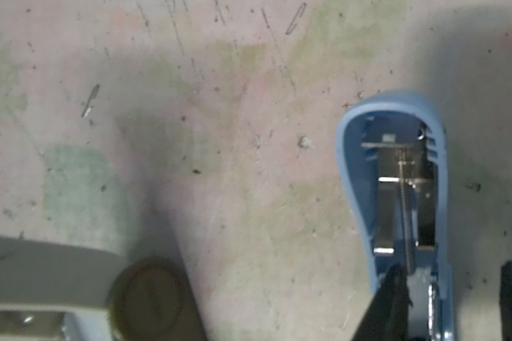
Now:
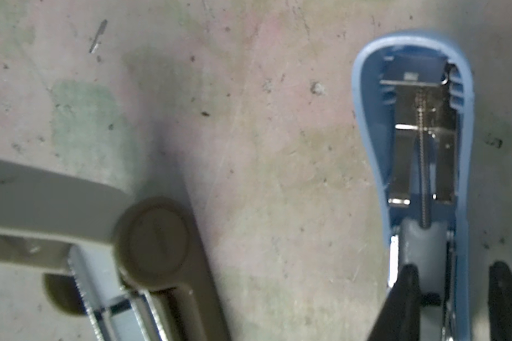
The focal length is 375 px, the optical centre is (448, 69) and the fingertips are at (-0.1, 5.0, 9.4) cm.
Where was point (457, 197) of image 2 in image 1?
[438, 244]
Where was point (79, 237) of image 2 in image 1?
[74, 305]
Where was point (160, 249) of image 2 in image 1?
[154, 310]
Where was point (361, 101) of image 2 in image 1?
[344, 160]
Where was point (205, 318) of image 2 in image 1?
out of view
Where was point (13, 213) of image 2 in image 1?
[9, 287]
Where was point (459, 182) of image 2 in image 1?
[439, 230]
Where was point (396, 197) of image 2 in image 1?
[380, 246]
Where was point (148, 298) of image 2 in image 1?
out of view
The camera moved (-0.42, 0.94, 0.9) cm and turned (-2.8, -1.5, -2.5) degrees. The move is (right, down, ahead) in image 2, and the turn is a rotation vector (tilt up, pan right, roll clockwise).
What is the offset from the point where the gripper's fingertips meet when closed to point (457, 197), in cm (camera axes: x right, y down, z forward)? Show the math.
In image 1: (438, 244)
Lens distortion: small, but non-square pixels can throw off triangulation
Depth by eye ~ 10.1 cm
Right of the camera ~ 0.2 cm
Down from the camera ~ 3.2 cm
Offset = (right, down, depth) - fingertips = (0.2, 3.2, 10.1) - (-0.1, 5.0, 9.4) = (0.3, -1.8, 0.7) cm
Is that point where the fingertips would close? maybe
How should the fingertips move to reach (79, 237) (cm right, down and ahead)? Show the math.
In image 1: (74, 305)
Lens distortion: small, but non-square pixels can throw off triangulation
Depth by eye ~ 9.9 cm
Right of the camera ~ -9.8 cm
Down from the camera ~ 4.2 cm
Offset = (right, down, depth) - fingertips = (-9.8, 4.2, 9.9) - (-0.1, 5.0, 9.4) = (-9.7, -0.8, 0.5) cm
Is that point where the fingertips would close? no
